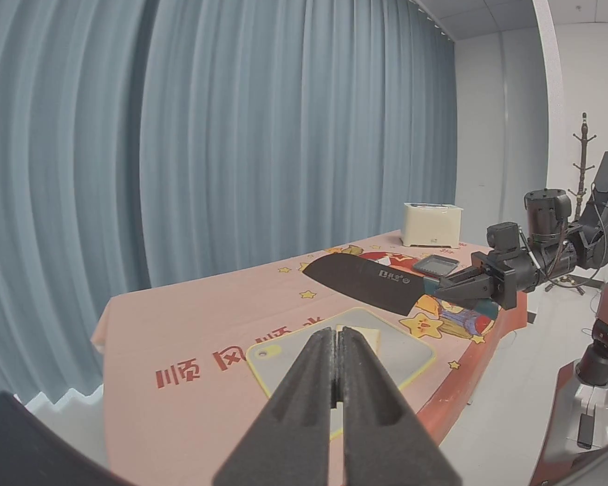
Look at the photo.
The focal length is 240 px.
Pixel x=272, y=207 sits 126.4 centimeters from the camera.
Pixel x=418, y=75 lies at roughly 178.4 centimeters from the camera.
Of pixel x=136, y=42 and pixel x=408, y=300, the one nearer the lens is pixel x=408, y=300.
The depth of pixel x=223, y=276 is 65.1 centimeters.
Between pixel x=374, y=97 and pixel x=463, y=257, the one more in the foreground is pixel x=463, y=257.
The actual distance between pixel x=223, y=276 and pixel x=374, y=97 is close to 161.9 centimeters.
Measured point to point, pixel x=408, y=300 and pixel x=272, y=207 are 104.2 centimeters apart.
